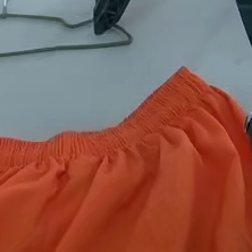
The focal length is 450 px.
nearer the camera? point (65, 78) or point (165, 226)

Point (165, 226)

Is point (204, 48) in excess of 730 millimetres from the lens?

No

Do you think point (143, 110) or point (47, 39) is closer to the camera?

Point (143, 110)

please estimate depth for point (161, 154)
Roughly is fine. Don't use digits.

Three hundred twelve millimetres

how about point (174, 78), is it farther than 300 millimetres from the camera

Yes

In the actual world, point (204, 48) is how far from point (174, 78)? Roughly is fine. Don't use digits.

One hundred nine millimetres

Distance from point (47, 39) to point (65, 78)? Roughly is fine. Don't use digits.

Seventy-six millimetres

